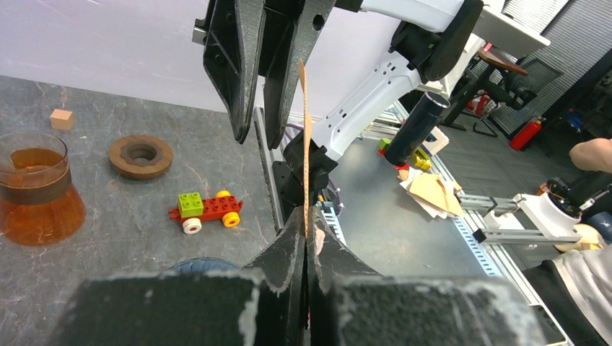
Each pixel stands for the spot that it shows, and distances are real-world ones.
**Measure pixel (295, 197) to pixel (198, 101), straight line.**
~34.7 cm.

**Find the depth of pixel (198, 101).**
~73.1 cm.

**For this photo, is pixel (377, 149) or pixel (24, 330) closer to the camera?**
Pixel (24, 330).

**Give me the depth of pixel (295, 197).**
~59.2 cm.

